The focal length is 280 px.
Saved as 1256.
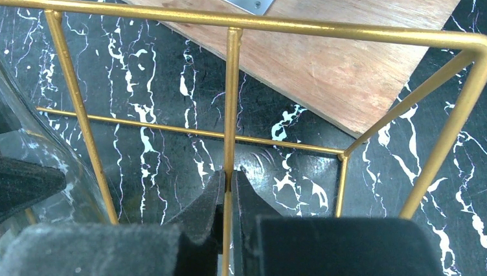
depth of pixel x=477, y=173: 10.7 inches
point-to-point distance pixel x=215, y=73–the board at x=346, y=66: 5.7 inches
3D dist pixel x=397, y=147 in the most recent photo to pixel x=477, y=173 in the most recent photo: 2.8 inches
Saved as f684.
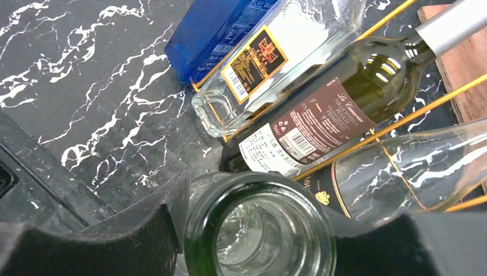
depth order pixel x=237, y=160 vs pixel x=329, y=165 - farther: pixel x=237, y=160
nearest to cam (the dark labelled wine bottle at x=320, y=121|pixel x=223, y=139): the dark labelled wine bottle at x=320, y=121
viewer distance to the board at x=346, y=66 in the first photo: 11.7 inches
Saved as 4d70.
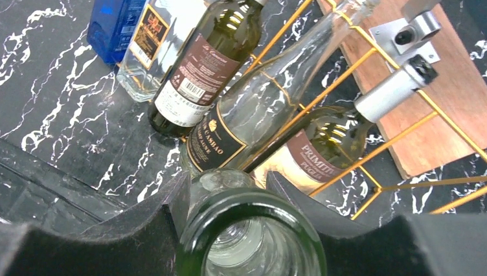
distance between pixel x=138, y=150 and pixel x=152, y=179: 2.1 inches
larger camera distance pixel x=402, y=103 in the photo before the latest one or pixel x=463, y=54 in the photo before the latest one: pixel x=463, y=54 in the photo before the latest one
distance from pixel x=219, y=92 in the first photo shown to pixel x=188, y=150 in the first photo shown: 2.9 inches
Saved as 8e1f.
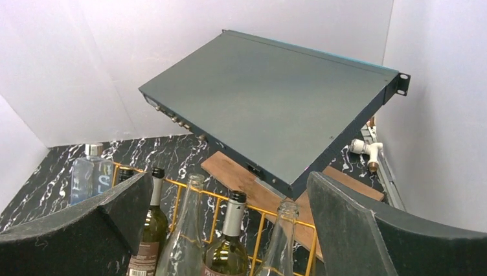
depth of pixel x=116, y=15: 28.8 inches
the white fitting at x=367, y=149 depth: 30.3 inches
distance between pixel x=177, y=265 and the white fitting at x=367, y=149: 22.5 inches
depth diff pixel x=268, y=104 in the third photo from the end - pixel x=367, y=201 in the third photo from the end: 2.9 inches
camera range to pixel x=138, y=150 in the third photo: 17.3 inches
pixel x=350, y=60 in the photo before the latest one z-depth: 19.9 inches
